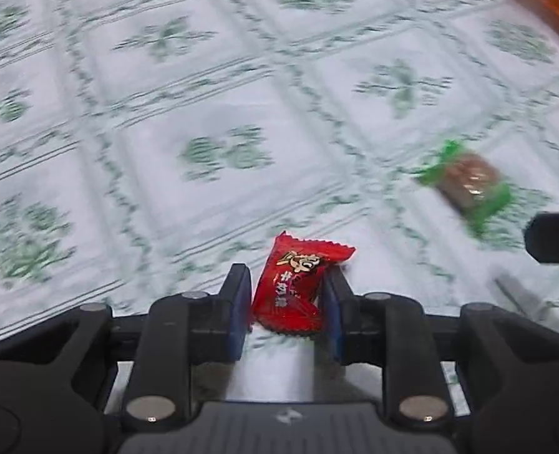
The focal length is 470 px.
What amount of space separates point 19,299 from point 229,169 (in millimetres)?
107

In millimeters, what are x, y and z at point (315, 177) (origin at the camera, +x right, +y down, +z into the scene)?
(16, -21, 199)

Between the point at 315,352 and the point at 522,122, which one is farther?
the point at 522,122

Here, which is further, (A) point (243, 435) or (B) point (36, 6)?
(B) point (36, 6)

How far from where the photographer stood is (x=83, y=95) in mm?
217

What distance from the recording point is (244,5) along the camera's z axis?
253 millimetres

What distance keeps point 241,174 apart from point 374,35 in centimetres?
11.9

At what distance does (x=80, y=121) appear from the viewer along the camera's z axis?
0.687 ft

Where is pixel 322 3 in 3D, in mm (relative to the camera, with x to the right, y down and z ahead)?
(26, -133, 255)

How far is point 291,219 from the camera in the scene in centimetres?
18.9

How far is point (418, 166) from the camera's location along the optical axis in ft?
0.666

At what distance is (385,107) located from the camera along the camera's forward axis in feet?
0.717

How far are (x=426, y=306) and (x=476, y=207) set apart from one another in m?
0.048

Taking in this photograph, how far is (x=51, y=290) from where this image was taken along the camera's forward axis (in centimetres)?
17.1

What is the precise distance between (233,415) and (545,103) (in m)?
0.244

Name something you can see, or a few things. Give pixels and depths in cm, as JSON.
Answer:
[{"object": "tablecloth", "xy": [188, 67], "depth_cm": 22.6}, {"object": "red wrapped candy", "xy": [297, 292], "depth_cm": 15.4}]

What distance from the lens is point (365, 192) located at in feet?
0.643

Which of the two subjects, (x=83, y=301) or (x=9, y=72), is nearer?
(x=83, y=301)
